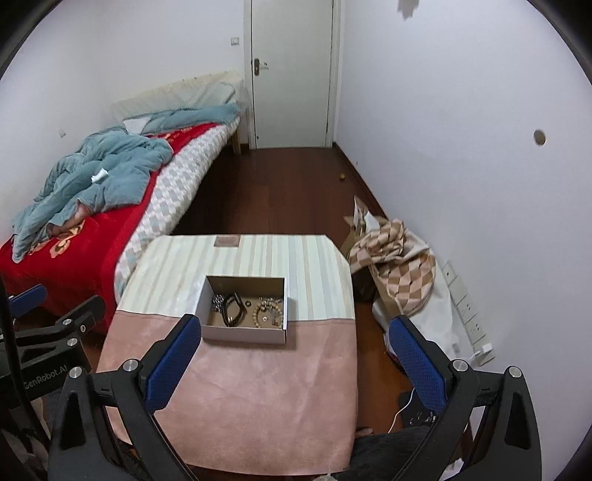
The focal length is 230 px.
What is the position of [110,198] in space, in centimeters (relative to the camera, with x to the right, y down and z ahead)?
(-74.5, -21.3, 68.0)

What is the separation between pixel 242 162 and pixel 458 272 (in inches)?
80.04

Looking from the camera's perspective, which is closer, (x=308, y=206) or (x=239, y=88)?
(x=308, y=206)

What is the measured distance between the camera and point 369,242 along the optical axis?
0.869m

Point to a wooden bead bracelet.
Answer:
[268, 314]

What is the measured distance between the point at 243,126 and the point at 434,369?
8.498 ft

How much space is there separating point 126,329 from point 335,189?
1662 millimetres

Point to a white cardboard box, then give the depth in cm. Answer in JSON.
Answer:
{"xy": [244, 335], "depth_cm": 40.8}

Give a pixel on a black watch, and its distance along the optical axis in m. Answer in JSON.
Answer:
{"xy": [232, 309], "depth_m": 0.492}

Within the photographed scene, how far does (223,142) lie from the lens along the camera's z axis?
144.8 cm

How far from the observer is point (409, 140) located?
977 millimetres

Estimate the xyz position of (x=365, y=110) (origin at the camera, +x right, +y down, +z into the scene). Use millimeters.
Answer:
(534, -1069, 1437)

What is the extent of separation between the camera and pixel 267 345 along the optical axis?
0.436m

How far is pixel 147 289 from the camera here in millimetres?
513

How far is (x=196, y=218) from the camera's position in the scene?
4.778 ft

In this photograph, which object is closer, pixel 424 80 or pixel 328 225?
pixel 424 80

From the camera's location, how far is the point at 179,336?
88 millimetres

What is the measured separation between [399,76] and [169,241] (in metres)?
1.365

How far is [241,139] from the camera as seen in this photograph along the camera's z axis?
7.466 feet

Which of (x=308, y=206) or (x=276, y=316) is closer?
(x=276, y=316)
